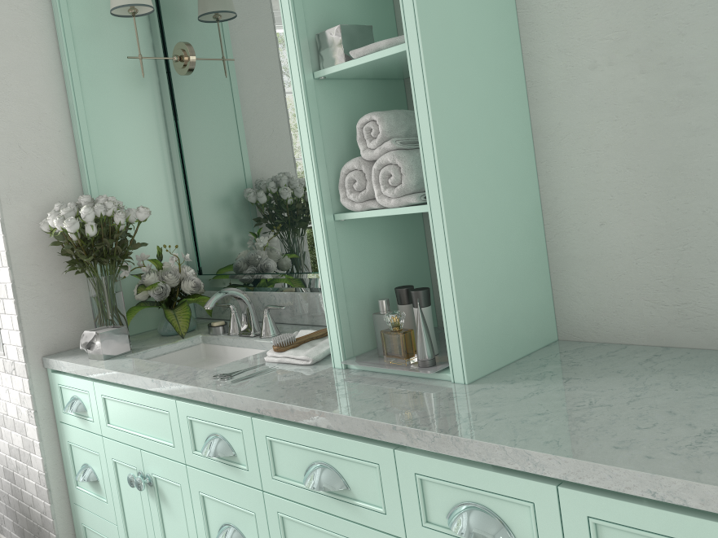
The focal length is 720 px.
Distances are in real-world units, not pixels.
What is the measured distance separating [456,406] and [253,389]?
654mm

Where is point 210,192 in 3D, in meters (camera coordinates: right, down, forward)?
(-0.67, -0.35, 3.24)

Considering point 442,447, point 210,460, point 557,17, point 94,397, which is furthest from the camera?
point 94,397

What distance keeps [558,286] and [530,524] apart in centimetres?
84

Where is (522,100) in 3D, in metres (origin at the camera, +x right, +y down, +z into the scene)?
(0.46, -0.47, 2.01)

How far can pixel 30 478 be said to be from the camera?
3.19 meters

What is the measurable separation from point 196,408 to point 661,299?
4.46 ft

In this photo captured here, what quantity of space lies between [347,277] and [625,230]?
79 centimetres

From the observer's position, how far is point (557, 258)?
2060 mm

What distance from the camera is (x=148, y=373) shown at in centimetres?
244

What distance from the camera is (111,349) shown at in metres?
2.81

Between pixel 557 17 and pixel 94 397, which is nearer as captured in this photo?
pixel 557 17

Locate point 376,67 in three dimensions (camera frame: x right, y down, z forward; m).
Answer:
(0.05, -0.57, 2.02)

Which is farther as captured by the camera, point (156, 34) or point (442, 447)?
point (156, 34)

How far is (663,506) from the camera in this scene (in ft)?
3.95

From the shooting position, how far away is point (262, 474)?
2.02 m

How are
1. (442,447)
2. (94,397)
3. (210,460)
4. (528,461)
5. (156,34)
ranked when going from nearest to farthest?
(528,461) → (442,447) → (210,460) → (94,397) → (156,34)

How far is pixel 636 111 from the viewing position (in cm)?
182

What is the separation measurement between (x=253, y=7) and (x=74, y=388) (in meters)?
1.66

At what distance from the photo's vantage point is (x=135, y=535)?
2.70 meters

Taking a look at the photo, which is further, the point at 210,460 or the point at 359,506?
the point at 210,460

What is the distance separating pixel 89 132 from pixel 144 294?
753mm

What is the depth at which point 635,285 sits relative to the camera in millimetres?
1912
